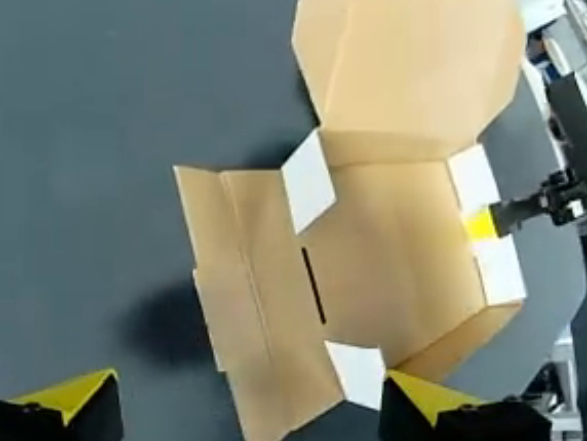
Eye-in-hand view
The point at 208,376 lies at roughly 0.189 m from the camera.
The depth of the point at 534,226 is 0.479 m.
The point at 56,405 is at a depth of 0.080 m.
